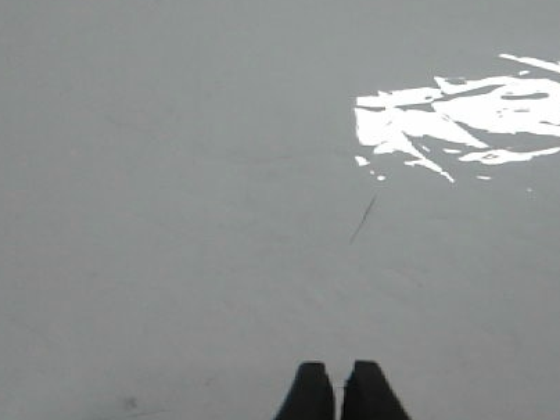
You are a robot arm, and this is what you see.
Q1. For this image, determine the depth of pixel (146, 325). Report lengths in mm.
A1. 210 mm, roughly.

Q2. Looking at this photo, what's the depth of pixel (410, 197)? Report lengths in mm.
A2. Pixel (410, 197) sits about 216 mm away.

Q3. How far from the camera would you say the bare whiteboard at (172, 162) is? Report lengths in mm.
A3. About 228 mm.

